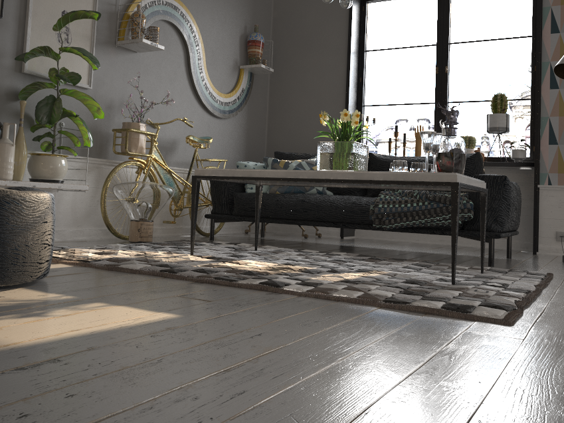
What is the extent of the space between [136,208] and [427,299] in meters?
2.47

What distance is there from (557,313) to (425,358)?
38.8 inches

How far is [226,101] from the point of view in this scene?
18.7 ft

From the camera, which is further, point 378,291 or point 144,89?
point 144,89

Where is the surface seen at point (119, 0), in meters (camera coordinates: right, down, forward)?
(-1.25, -1.62, 4.40)

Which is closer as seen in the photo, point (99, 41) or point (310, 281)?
point (310, 281)

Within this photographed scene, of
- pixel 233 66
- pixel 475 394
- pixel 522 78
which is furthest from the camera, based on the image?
pixel 522 78

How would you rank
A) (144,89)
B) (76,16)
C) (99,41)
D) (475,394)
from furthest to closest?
(144,89) → (99,41) → (76,16) → (475,394)

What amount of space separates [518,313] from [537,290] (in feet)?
2.18

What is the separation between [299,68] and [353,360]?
17.3 ft

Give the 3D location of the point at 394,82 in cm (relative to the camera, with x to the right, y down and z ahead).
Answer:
(728, -839, 3768)

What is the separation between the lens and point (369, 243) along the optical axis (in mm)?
5465

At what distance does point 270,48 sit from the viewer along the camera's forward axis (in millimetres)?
6450

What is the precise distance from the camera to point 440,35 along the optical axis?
5.76 metres

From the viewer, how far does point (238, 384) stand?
44.4 inches

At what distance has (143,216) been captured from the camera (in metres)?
4.09

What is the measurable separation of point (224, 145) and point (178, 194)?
3.54 feet

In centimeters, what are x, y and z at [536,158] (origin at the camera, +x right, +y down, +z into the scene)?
(221, -46, 514)

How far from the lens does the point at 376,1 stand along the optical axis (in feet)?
20.0

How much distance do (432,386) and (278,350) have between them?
369mm

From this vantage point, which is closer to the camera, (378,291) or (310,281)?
(378,291)

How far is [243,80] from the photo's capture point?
5.94 meters

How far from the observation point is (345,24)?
603 centimetres
